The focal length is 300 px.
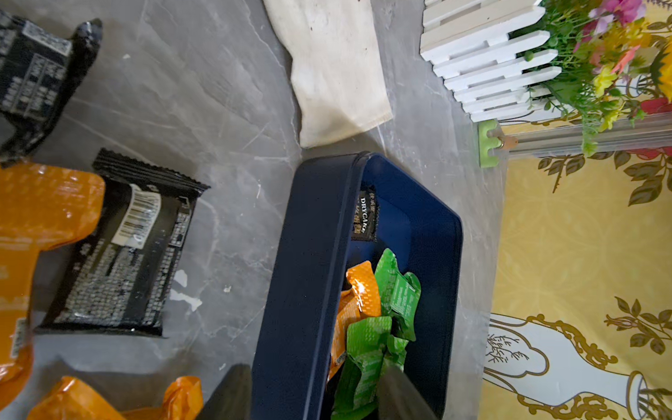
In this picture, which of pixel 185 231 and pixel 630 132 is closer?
pixel 185 231

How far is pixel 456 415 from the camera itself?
47.4cm

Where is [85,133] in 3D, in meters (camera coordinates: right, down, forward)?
(-0.115, -0.033, 0.128)

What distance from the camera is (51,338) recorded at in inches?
4.70

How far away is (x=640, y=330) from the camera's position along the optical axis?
1.762 feet

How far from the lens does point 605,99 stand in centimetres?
38.4

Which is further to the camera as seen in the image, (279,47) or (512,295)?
(512,295)

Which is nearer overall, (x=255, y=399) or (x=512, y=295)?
(x=255, y=399)

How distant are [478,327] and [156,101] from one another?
0.578 m

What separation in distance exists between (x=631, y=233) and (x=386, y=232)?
54.3cm

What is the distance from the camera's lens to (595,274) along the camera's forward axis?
59.4 centimetres

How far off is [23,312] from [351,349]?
0.643 feet

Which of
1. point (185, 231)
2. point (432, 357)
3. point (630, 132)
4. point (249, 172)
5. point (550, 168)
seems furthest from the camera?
point (550, 168)

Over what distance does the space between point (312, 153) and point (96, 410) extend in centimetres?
18.9

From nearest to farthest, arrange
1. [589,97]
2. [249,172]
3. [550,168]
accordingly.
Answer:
[249,172] → [589,97] → [550,168]

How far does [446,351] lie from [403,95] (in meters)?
0.252

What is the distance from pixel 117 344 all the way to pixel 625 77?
0.527 m

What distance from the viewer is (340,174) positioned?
0.192 meters

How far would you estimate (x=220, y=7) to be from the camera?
177mm

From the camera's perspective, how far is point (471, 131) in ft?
1.684

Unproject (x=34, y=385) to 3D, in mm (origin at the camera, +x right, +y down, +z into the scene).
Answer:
(-127, 69, 115)

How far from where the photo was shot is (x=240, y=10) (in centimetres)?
18.8

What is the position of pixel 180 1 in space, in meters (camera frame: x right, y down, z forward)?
(-0.086, -0.108, 0.159)
